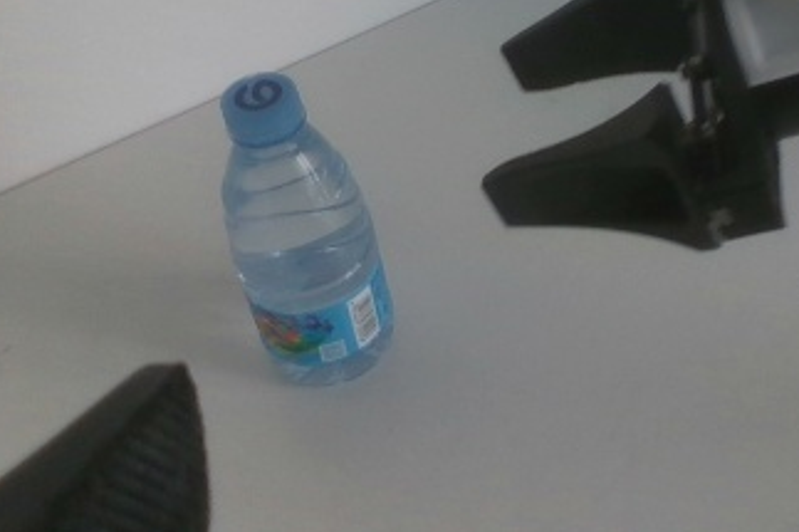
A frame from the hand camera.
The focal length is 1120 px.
In which direction and by how much should the end effector translate sideways to align with the bottle?

left 9.8 centimetres

